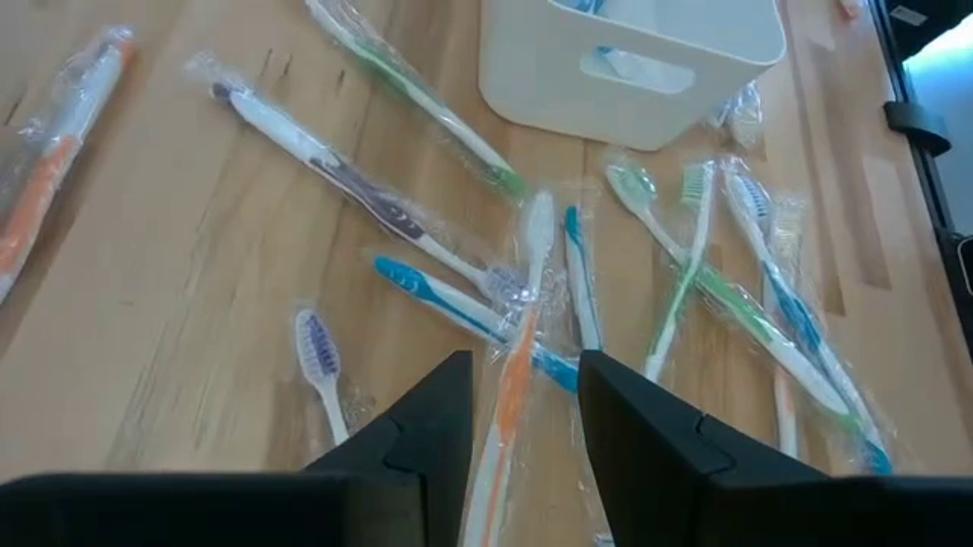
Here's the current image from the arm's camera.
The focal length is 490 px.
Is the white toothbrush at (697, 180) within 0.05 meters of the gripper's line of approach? No.
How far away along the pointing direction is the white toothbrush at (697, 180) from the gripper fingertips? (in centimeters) Estimated 19.3 centimeters.
